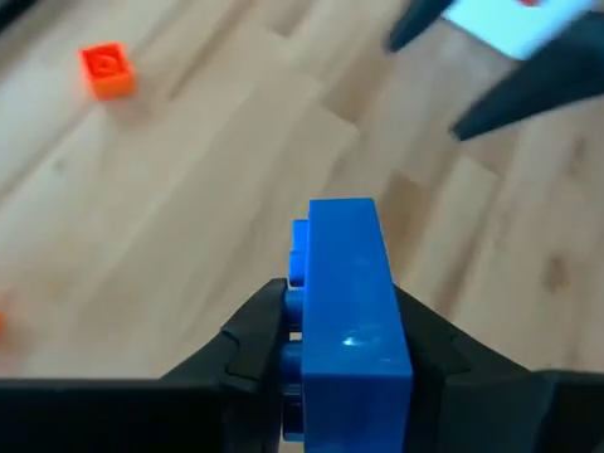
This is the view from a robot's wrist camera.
Input: Which is closest to the camera between point x=357, y=25 and the blue block at x=346, y=302?
Output: The blue block at x=346, y=302
Input: How far does point x=329, y=72 lie from the point of view of this shot?
Output: Around 35.1 centimetres
Input: farther from camera: point x=337, y=268 or point x=486, y=273?
Output: Point x=486, y=273
Input: checking depth order, point x=368, y=425 or point x=510, y=145 nearer the camera?
Output: Point x=368, y=425
Input: distance from point x=357, y=25 to point x=486, y=273?
Output: Around 24.5 centimetres
Input: i need the depth for point x=20, y=340
Output: Around 24.4 centimetres
Input: Work out how far the blue block at x=346, y=302 is from point x=337, y=268.
Output: Around 1.1 centimetres
